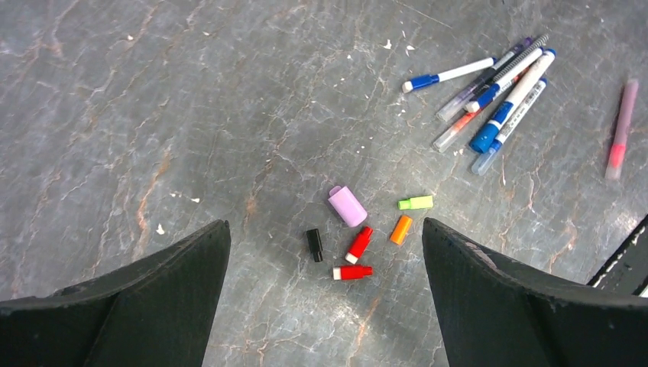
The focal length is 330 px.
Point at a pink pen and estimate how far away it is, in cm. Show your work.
Location: (620, 130)
Edges: (611, 179), (633, 78)
Size in the image = √((633 − 611)² + (179 − 78)²) = 103 px
Physical size ≈ 11.9 cm
Distance = focal length × physical size ÷ size in the image = 330 × 11.9 ÷ 103 = 38.1 cm
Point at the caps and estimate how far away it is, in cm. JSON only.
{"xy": [347, 207], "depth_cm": 33.6}
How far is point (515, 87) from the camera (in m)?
0.365
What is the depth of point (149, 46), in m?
0.347
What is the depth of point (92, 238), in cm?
33.5
